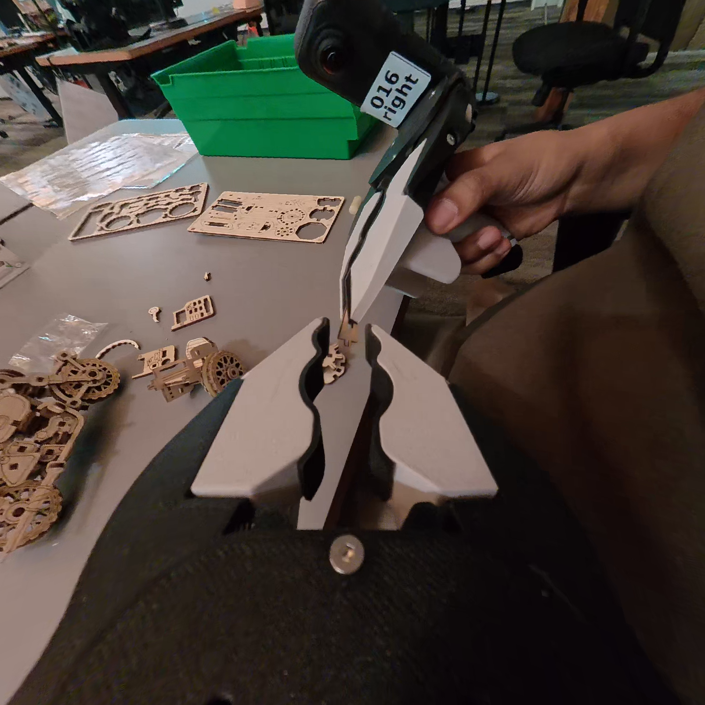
Query: When you look at this picture and think about how far things are from the camera, which would you say is nearer, the spot at column 270, row 297 or the spot at column 195, row 115?
Result: The spot at column 270, row 297, by the look of it.
Query: Which of the spot at column 550, row 15 or the spot at column 34, row 592 is the shorter distance from the camera?
Result: I'd say the spot at column 34, row 592.
Query: From where this photo was taken, how far away is the spot at column 380, row 72 in centimetres?
Result: I'd say 17.9cm.
Query: What is the depth value of the spot at column 105, row 145 in centimetres?
Result: It's roughly 57.1cm from the lens.
Query: How far would I have to move to get from the spot at column 34, row 592 to the spot at column 380, row 72 in a straight line in centimetres?
Result: Close to 34.8cm.
Query: What's the depth to the spot at column 693, row 624 in centimetres?
Result: Estimated at 8.0cm.
Query: How far is the spot at column 550, row 15 away from the spot at column 105, row 145 in centimetres?
Result: Looks like 569.3cm.
